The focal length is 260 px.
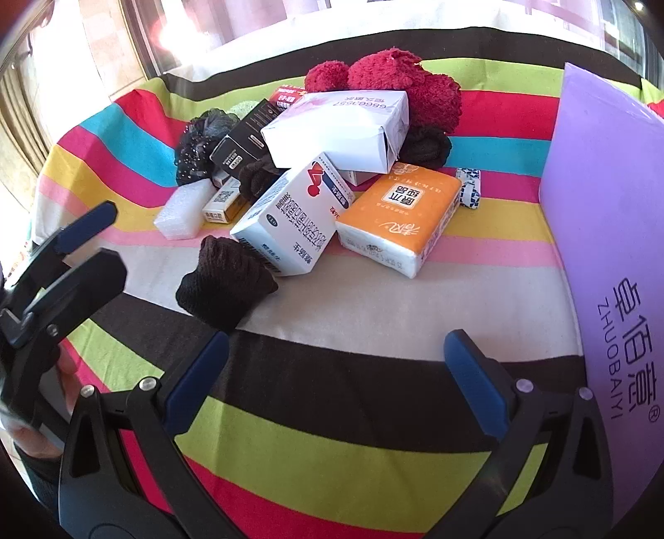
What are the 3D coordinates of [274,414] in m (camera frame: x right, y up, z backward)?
(-0.030, -0.078, -0.107)

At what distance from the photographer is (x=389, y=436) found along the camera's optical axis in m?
0.092

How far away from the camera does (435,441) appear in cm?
8.5

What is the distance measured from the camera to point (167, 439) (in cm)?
4.3

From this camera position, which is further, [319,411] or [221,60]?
[221,60]

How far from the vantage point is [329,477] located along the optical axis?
3.26 inches

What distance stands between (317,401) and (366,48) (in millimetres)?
347

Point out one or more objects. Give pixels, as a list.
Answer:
- orange-and-white tissue pack (403, 216)
- small blue-and-white patterned roll (471, 189)

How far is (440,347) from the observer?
4.49 inches

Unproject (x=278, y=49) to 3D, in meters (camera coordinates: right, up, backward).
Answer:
(-0.080, 0.291, -0.260)

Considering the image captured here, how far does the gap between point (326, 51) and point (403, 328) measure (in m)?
0.327

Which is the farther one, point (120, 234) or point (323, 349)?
point (120, 234)

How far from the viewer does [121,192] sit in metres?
0.238

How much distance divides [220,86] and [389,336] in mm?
416

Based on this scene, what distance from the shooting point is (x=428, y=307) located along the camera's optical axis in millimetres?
129

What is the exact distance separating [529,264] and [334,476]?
162 millimetres

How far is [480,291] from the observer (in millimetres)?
128

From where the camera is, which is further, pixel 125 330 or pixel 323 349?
pixel 125 330
